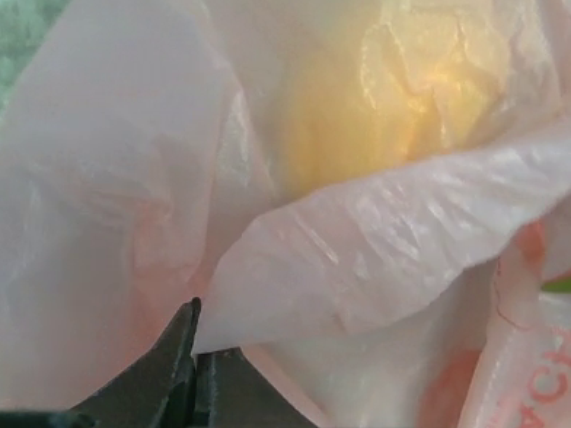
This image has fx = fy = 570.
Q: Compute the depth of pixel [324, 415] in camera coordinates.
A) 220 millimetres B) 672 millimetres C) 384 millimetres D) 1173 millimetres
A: A
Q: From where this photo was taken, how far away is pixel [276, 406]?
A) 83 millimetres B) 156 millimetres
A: A
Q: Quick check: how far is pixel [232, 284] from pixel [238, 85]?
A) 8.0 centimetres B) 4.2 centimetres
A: A
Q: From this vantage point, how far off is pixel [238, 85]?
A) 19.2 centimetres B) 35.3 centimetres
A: A
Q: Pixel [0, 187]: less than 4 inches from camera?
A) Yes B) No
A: B
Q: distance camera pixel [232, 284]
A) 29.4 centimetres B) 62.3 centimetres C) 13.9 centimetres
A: C
